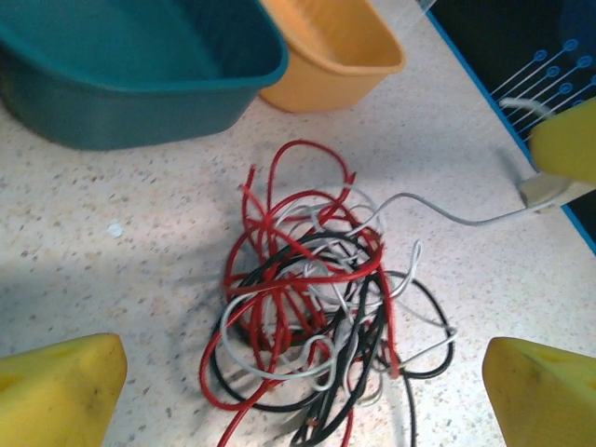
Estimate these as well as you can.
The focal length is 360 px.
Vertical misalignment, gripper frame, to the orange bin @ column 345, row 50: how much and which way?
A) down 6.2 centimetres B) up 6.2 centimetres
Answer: B) up 6.2 centimetres
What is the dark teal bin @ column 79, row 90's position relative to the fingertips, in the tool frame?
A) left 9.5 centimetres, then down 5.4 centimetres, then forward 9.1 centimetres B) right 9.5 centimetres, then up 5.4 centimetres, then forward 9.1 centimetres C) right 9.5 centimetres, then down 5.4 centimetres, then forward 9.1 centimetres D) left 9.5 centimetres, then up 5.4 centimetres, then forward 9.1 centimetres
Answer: D) left 9.5 centimetres, then up 5.4 centimetres, then forward 9.1 centimetres
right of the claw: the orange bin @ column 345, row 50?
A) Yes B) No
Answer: A) Yes
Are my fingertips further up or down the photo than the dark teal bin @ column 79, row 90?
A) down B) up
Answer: A) down
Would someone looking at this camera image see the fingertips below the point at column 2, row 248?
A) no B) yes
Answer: B) yes
